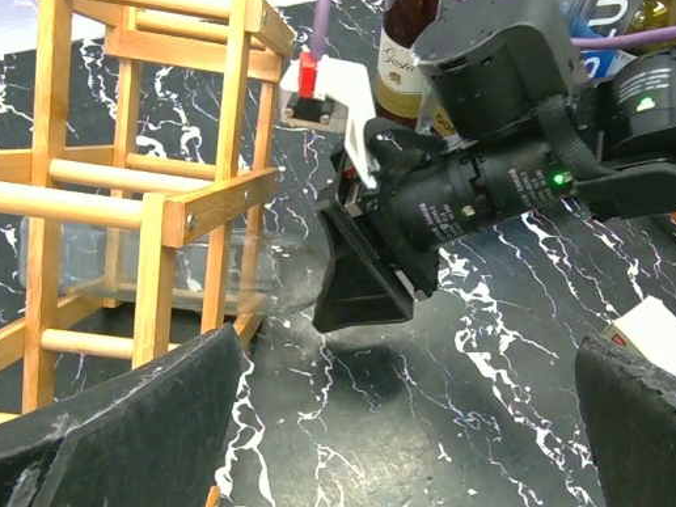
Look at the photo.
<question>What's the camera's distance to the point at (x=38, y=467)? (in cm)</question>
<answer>Approximately 7.4 centimeters</answer>
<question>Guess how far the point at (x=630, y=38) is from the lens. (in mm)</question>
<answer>Approximately 305 millimeters</answer>
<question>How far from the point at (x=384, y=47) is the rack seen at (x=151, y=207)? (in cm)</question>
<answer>Approximately 37.9 centimeters</answer>
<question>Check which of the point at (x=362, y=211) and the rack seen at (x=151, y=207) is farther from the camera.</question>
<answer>The point at (x=362, y=211)</answer>
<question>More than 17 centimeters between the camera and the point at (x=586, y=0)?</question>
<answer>Yes</answer>
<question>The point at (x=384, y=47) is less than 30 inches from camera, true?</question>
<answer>Yes</answer>
